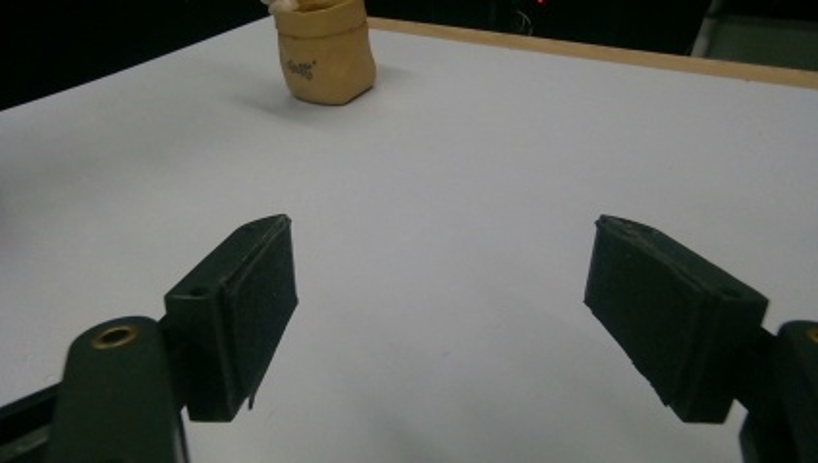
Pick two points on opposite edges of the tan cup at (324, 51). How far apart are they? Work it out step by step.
Physical size: about 7.7 cm
Opposite edges: (280, 58), (369, 45)
Size in the image = sqrt((369 - 280)^2 + (58 - 45)^2) = 90 px
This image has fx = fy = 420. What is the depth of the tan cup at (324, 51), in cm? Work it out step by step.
Depth = focal length * physical size / size in the image = 420 * 7.7 / 90 = 35.9 cm
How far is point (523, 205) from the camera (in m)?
0.23
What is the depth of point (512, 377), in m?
0.16
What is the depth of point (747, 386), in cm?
6.2
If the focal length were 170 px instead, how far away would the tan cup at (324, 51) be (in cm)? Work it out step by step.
Depth = focal length * physical size / size in the image = 170 * 7.7 / 90 = 14.5 cm
